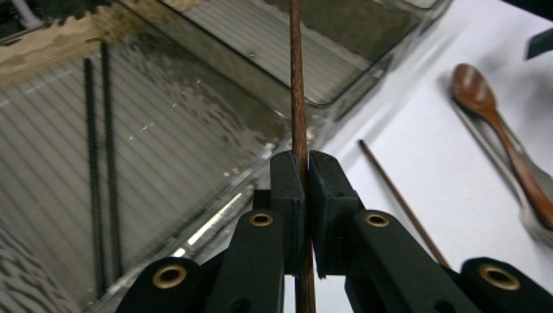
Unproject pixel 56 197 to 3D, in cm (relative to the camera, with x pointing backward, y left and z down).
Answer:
(-20.6, 16.2, 3.0)

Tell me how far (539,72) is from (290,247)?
17.52 inches

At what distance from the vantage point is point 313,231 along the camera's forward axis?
3.30 inches

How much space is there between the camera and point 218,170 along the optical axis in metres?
0.23

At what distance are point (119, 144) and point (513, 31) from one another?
0.51 meters

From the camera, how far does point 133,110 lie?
0.830 feet

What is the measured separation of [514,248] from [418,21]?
209 mm

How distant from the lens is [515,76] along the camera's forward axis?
1.125ft

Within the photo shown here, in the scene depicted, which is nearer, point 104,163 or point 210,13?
point 104,163

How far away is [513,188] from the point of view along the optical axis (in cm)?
25.3

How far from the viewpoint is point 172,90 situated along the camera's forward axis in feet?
0.83

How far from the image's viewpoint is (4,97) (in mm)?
247

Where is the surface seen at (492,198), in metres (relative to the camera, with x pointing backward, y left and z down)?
(-0.247, -0.190, 0.037)

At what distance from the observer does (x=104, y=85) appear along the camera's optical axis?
10.31 inches

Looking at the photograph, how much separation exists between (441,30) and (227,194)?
0.39m

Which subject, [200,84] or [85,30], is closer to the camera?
[200,84]

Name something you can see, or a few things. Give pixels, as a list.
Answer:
- brown chopstick (298,85)

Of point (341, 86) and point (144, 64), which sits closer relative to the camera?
point (144, 64)
